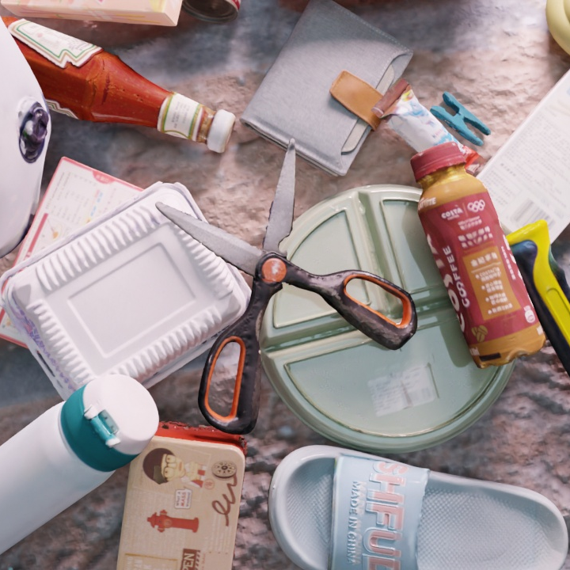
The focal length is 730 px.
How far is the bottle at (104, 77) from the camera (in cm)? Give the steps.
Edges: (10, 32), (234, 117)
Physical span ≈ 19.8 cm
Apparent span = √((234 − 10)² + (117 − 32)²) = 240 px
Distance from the camera = focal length × physical span / apparent span = 730 × 19.8 / 240 = 60.2 cm
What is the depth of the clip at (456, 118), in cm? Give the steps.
Edges: (433, 105), (482, 145)
Physical span ≈ 5.5 cm
Apparent span = √((482 − 433)² + (145 − 105)²) = 63 px
Distance from the camera = focal length × physical span / apparent span = 730 × 5.5 / 63 = 63.7 cm
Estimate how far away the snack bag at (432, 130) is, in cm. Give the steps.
Edges: (388, 89), (470, 170)
Physical span ≈ 9.7 cm
Apparent span = √((470 − 388)² + (170 − 89)²) = 115 px
Distance from the camera = focal length × physical span / apparent span = 730 × 9.7 / 115 = 61.6 cm
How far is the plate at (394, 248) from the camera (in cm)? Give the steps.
Edges: (311, 207), (436, 444)
Physical span ≈ 22.5 cm
Apparent span = √((436 − 311)² + (444 − 207)²) = 268 px
Distance from the camera = focal length × physical span / apparent span = 730 × 22.5 / 268 = 61.3 cm
